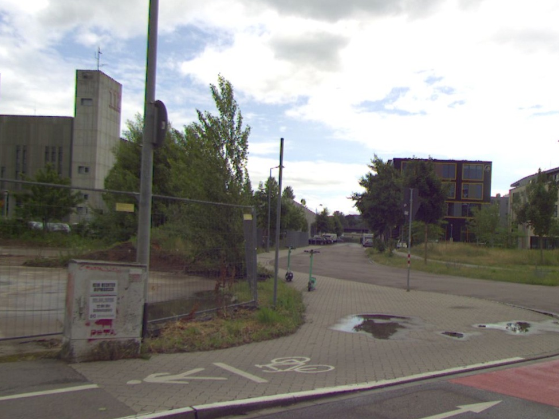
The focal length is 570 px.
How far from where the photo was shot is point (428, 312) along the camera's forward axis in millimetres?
12251

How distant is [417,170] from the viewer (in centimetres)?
3365

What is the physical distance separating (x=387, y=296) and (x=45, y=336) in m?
10.1

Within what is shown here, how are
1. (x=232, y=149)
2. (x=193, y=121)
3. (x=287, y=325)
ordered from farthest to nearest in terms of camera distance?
(x=193, y=121)
(x=232, y=149)
(x=287, y=325)

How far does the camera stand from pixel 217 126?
19.2 m

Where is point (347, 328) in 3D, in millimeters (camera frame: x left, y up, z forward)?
(-1197, -1996, 9812)

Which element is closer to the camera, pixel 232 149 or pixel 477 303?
pixel 477 303

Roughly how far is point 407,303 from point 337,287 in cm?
400

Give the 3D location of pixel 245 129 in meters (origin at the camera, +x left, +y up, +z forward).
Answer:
(1.07, 2.54, 19.02)

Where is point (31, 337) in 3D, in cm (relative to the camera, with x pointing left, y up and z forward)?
(325, -163, 775)

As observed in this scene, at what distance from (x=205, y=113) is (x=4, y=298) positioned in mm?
9789

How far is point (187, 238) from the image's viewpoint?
21405mm

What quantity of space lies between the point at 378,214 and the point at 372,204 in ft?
5.67

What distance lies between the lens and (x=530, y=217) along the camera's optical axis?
40.4 meters

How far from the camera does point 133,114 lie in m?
38.9

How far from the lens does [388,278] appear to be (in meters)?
22.6

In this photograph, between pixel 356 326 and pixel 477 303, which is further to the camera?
pixel 477 303

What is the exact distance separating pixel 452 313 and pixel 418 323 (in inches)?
82.2

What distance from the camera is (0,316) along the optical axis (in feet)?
31.6

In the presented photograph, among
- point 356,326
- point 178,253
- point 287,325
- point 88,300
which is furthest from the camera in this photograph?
point 178,253

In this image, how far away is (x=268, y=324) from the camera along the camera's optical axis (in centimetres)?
887

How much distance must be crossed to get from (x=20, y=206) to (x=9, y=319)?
38.7 meters
